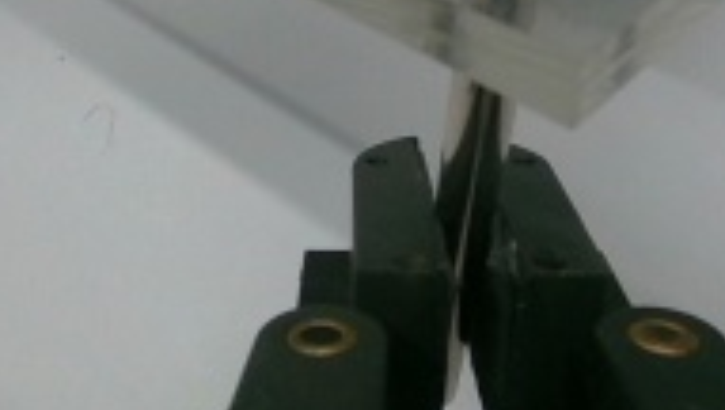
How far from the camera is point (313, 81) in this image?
190 mm

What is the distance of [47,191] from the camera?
0.186 m

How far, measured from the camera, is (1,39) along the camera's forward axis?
0.221 metres

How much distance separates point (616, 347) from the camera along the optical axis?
0.226ft

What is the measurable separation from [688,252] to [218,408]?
88 mm

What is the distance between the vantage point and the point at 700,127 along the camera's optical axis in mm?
162

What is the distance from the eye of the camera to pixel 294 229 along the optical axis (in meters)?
0.167

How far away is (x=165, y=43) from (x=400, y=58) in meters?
0.062

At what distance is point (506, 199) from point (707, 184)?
0.279 ft

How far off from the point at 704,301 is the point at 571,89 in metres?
0.088

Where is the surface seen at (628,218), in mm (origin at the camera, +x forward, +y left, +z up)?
(153, -49, -2)

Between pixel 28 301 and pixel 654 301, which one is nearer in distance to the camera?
pixel 654 301

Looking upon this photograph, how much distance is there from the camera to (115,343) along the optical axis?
0.524 ft

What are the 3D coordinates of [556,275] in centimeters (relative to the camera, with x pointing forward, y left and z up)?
(7.2, -1.7, -0.6)

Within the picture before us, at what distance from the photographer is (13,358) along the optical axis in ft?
0.533

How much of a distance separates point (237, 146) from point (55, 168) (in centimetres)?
4.4

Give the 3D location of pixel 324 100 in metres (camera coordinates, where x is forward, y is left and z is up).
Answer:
(0.185, 0.008, 0.024)

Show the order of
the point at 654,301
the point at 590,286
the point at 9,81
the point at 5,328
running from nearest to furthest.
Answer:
the point at 590,286, the point at 654,301, the point at 5,328, the point at 9,81

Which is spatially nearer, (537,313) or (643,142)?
(537,313)

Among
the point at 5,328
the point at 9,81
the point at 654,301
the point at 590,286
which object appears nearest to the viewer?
the point at 590,286

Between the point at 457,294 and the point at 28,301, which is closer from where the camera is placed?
the point at 457,294

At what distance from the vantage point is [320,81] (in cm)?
18.9
